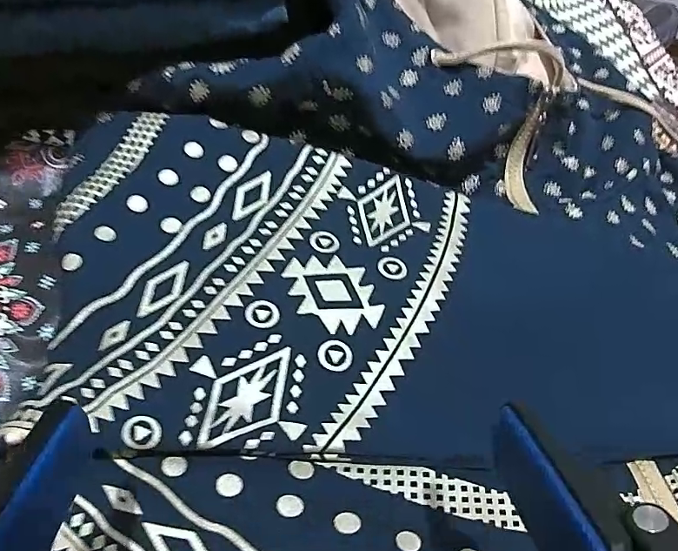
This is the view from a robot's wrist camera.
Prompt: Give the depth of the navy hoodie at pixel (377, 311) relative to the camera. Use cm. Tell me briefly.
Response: Around 19.5 cm.

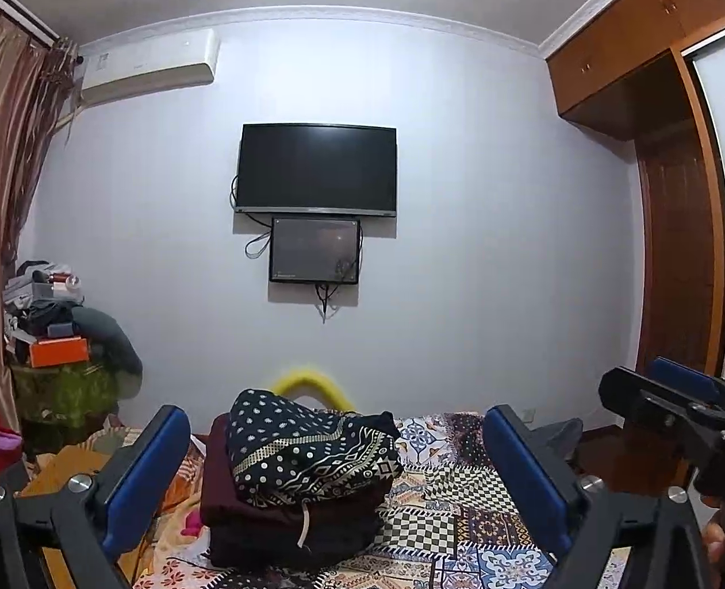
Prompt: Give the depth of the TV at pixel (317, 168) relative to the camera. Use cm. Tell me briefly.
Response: Around 145.4 cm.

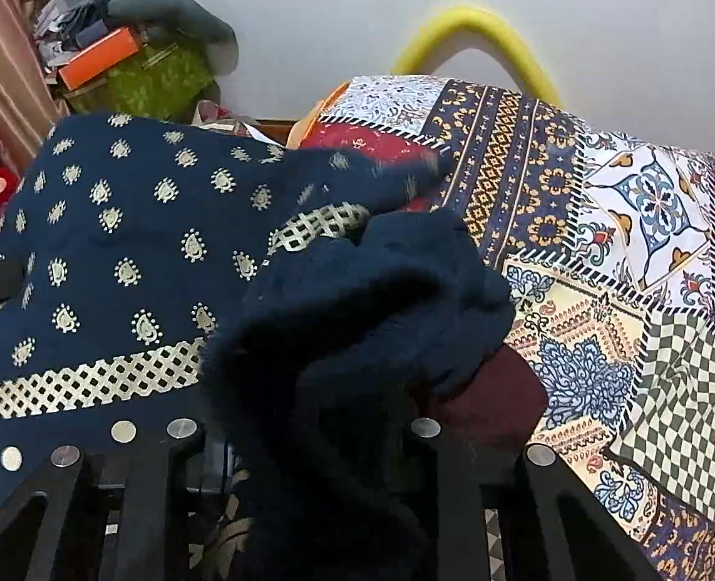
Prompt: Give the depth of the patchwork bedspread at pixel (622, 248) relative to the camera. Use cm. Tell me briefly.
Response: Around 32.9 cm.

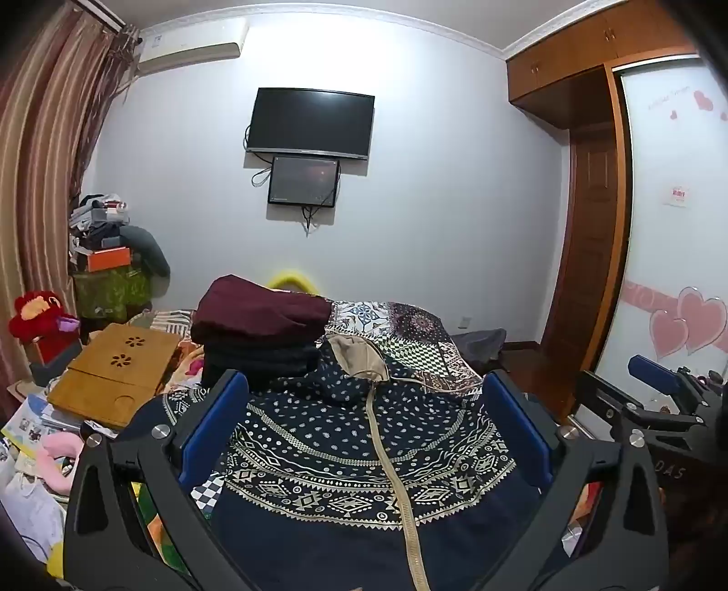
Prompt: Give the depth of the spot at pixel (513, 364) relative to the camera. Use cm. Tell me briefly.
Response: Around 179.5 cm.

